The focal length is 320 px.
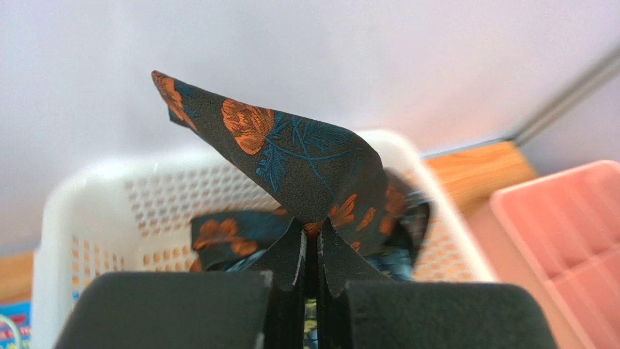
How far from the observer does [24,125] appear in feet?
0.652

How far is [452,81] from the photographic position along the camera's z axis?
1.205ft

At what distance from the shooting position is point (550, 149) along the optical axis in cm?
57.7

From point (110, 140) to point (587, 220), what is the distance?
0.613 metres

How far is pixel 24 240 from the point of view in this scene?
0.290 meters

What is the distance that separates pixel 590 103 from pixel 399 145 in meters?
0.407

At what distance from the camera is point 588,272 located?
0.426m

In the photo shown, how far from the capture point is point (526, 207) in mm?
438

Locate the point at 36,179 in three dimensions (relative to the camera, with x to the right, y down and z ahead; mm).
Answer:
(-214, 1, 240)

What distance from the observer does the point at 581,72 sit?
495mm

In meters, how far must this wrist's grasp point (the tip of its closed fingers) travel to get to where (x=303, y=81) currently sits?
0.155

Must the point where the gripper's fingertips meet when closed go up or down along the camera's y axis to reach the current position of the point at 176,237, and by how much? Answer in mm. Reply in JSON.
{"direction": "down", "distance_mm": 44}

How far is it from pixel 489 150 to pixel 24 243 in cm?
66.6

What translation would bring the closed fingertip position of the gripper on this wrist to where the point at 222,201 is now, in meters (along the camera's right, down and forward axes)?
(-0.096, 0.006, 0.181)

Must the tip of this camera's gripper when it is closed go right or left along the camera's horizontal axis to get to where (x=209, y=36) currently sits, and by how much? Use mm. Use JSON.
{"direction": "left", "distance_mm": 67}

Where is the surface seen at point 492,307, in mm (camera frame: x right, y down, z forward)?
(18, 13, 32)

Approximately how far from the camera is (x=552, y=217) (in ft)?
1.481

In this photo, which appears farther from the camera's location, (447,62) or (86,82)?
(447,62)

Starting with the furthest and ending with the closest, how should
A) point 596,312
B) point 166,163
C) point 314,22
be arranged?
point 596,312
point 166,163
point 314,22

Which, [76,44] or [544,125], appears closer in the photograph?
[76,44]

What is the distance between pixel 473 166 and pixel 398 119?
23.1 centimetres

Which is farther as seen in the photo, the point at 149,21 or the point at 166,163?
the point at 166,163

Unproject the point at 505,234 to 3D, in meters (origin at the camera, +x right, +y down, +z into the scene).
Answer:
(0.238, 0.070, 0.388)

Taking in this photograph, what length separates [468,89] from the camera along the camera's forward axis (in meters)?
0.399

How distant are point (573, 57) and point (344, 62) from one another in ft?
1.284

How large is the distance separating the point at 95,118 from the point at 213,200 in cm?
13.4

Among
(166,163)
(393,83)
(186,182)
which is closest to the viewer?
(166,163)
